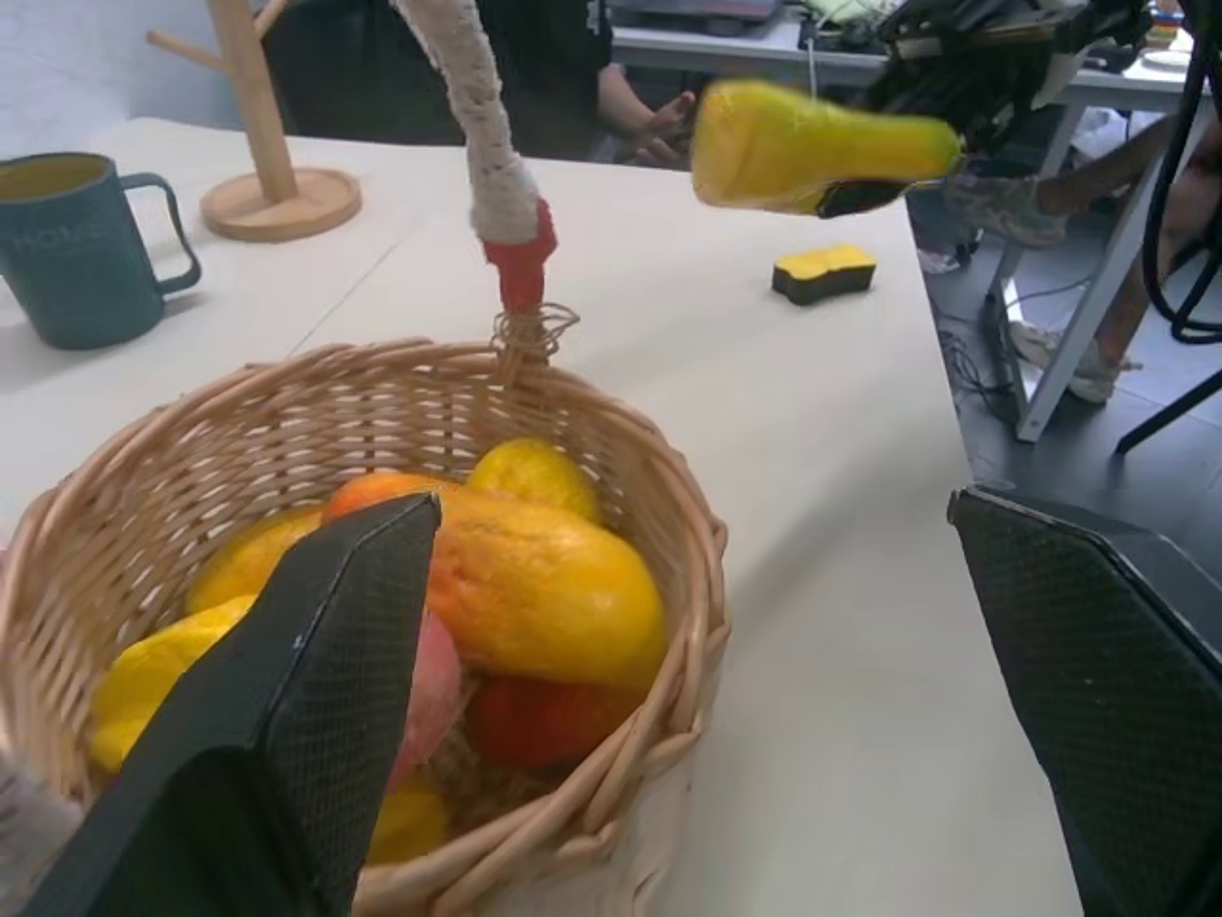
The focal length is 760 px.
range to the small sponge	52.7 centimetres
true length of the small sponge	7.6 centimetres
